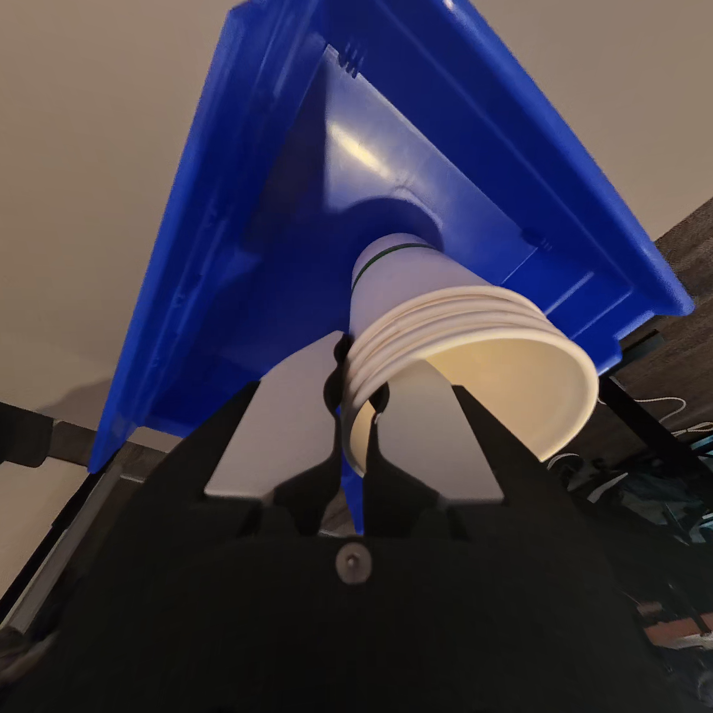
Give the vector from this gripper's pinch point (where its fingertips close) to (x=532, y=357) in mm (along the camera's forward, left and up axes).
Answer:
(-21, -72, -10)

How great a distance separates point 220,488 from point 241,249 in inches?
7.32

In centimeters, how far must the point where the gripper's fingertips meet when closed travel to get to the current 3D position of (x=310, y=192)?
11.1

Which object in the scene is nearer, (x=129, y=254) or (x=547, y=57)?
(x=547, y=57)

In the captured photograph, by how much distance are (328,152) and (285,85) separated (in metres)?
0.051

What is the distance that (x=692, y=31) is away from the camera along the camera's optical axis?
6.25 inches

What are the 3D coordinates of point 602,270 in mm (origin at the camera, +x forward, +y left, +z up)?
(171, -140, 49)

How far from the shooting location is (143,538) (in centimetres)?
5.5

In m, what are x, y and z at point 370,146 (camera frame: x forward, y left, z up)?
(0.178, -0.008, 0.125)

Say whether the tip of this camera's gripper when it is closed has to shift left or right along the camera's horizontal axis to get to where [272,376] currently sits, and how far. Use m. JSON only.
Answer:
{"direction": "left", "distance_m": 0.027}

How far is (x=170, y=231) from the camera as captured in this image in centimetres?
10.8

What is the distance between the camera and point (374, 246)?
188 mm

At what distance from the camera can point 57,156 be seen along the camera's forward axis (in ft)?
0.568

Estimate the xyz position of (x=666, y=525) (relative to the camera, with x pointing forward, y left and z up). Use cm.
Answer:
(203.3, -210.4, -114.7)

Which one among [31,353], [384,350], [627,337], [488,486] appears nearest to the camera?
[488,486]

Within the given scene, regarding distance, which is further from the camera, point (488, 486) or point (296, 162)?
point (296, 162)

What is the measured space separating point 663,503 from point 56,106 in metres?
2.955

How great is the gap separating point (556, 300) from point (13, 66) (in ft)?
1.070

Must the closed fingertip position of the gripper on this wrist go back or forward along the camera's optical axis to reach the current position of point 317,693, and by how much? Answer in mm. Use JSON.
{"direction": "back", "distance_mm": 107}

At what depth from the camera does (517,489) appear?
6.5cm

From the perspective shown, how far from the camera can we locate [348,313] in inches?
9.74

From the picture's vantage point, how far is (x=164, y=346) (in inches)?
7.04

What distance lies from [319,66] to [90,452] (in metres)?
1.977

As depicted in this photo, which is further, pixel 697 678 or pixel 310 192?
pixel 697 678

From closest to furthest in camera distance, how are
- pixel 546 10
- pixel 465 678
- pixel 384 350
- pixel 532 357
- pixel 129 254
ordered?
pixel 465 678 < pixel 384 350 < pixel 532 357 < pixel 546 10 < pixel 129 254

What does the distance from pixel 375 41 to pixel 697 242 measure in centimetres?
145.8

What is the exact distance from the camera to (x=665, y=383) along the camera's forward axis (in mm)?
1406
